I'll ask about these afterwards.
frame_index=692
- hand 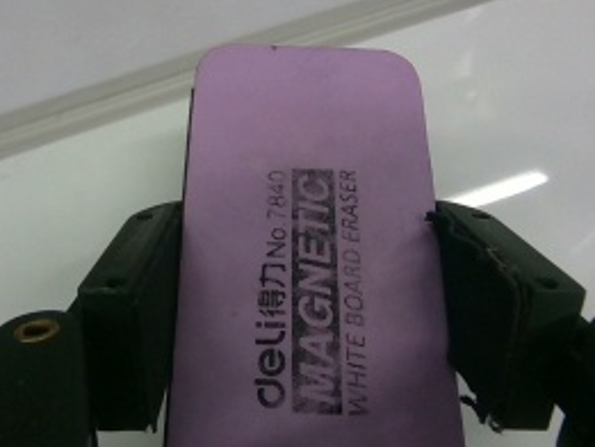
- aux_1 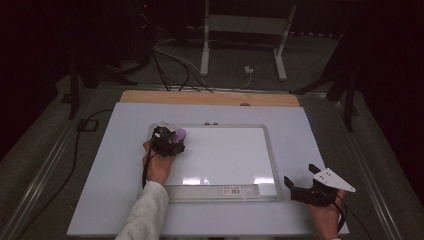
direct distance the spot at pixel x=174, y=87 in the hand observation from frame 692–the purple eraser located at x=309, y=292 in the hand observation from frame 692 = 0.11 metres
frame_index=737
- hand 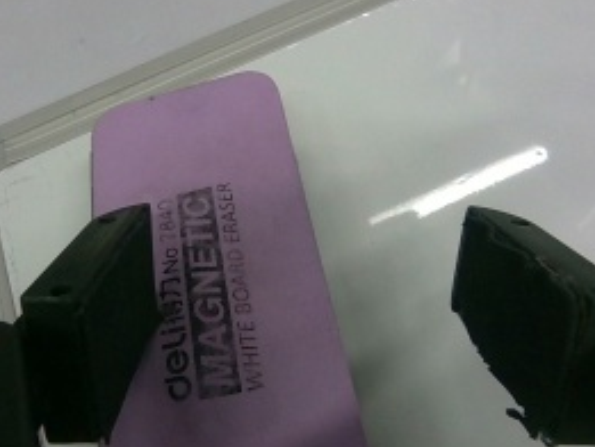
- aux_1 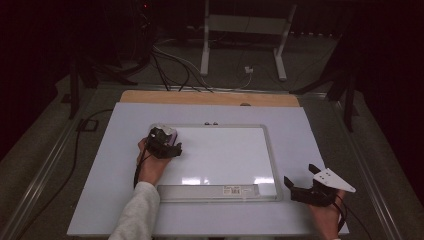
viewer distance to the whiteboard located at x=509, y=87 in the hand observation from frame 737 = 0.16 metres
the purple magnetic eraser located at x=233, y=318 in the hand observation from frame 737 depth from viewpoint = 0.09 metres
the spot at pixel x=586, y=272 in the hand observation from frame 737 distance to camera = 0.07 metres
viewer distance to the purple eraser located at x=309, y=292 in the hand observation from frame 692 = 0.08 metres
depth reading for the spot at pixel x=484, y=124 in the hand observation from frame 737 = 0.15 metres
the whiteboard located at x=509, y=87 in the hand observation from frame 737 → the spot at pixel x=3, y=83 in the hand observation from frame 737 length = 0.18 metres
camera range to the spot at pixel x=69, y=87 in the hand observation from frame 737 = 0.18 metres
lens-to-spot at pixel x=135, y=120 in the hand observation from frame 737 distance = 0.12 metres
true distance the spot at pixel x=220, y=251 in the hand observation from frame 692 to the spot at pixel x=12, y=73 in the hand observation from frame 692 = 0.15 metres
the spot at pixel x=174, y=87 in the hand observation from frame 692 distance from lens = 0.16 metres
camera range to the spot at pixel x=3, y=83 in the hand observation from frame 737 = 0.18 metres
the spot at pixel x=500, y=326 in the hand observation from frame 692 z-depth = 0.07 metres
